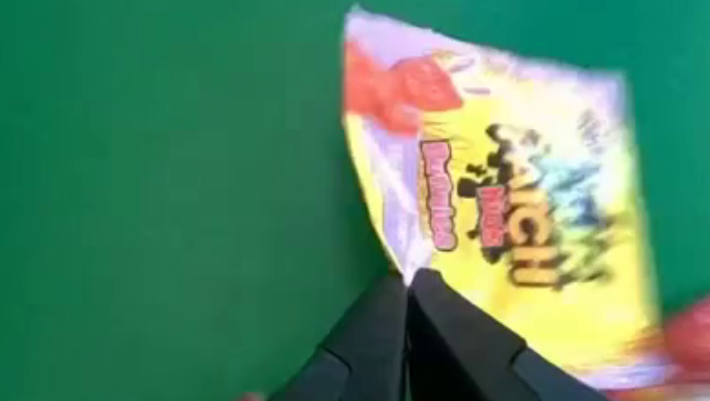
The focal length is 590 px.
camera range to the yellow packet at <536, 223> - 136 mm
distance camera to the point at <168, 126> - 154 mm
measured depth of the point at <490, 179> - 136 mm
estimated depth of the point at <292, 144> - 154 mm
the yellow packet at <536, 223> to the point at <11, 223> dist - 127 mm
viewer distance to the point at <217, 150> - 152 mm
the point at <233, 132>/the point at <486, 265> closer to camera - the point at <486, 265>
camera depth of the point at <11, 223> - 145 mm
